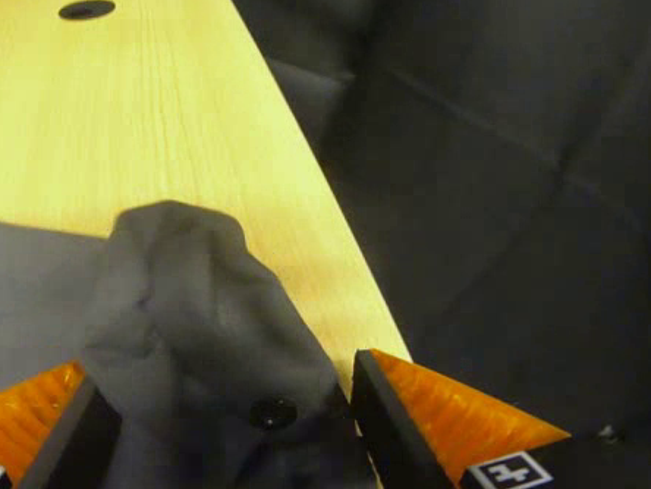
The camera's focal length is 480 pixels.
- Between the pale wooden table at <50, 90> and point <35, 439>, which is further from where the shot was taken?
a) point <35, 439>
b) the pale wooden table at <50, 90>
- b) the pale wooden table at <50, 90>
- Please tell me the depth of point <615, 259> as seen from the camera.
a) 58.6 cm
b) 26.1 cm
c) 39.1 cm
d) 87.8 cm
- c) 39.1 cm
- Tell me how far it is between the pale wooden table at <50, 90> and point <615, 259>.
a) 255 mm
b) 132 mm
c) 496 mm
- c) 496 mm
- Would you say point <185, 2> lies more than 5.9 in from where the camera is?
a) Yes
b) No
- a) Yes
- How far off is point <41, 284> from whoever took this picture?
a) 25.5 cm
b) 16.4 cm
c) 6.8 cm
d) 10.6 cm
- b) 16.4 cm
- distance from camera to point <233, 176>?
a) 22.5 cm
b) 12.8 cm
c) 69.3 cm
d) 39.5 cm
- a) 22.5 cm
